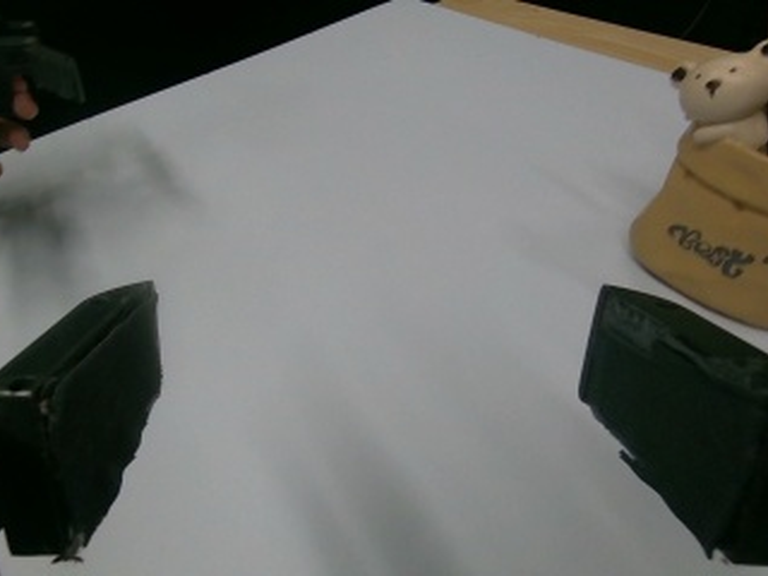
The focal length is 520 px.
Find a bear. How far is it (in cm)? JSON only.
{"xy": [728, 85], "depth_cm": 18.5}
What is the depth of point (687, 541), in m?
0.172
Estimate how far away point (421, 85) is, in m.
0.434
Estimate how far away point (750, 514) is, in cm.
6.5
